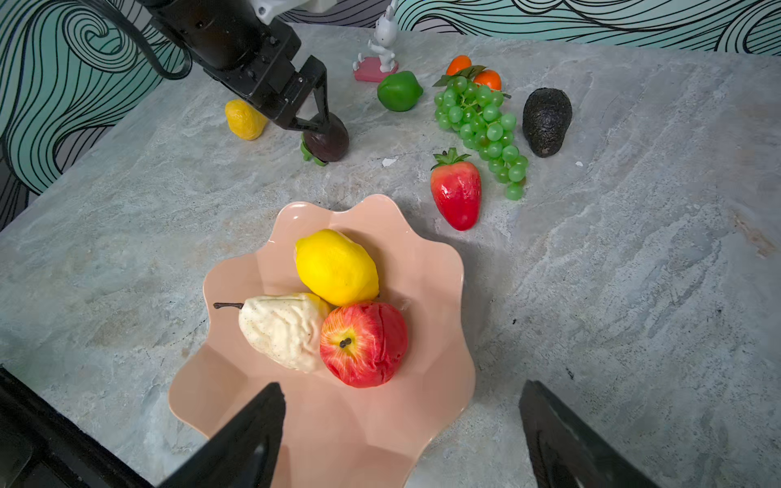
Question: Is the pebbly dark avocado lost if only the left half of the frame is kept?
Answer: yes

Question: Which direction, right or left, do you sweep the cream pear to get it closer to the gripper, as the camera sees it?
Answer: right

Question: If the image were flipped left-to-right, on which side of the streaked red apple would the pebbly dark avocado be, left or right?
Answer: left

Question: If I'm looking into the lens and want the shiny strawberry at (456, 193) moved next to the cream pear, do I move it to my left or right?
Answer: right

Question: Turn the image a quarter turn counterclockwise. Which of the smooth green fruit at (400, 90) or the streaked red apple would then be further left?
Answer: the smooth green fruit

